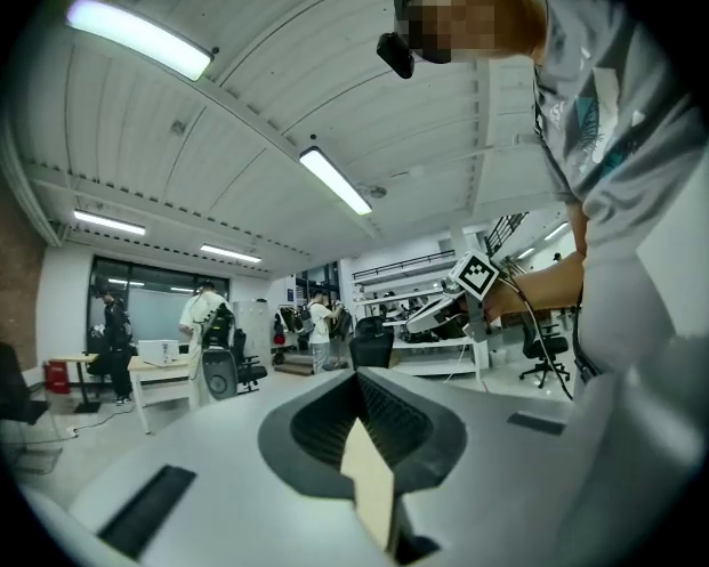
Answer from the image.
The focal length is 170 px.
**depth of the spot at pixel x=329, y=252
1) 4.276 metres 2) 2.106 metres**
1) 4.276 metres

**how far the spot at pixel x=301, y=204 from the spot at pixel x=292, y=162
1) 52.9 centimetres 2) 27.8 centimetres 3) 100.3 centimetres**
3) 100.3 centimetres

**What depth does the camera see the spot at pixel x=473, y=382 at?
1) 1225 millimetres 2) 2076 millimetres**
2) 2076 millimetres

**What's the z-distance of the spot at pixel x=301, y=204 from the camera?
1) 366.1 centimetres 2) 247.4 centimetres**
2) 247.4 centimetres

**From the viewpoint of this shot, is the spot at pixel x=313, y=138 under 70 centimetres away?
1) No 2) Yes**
1) No

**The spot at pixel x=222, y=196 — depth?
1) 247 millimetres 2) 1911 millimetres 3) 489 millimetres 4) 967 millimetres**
2) 1911 millimetres

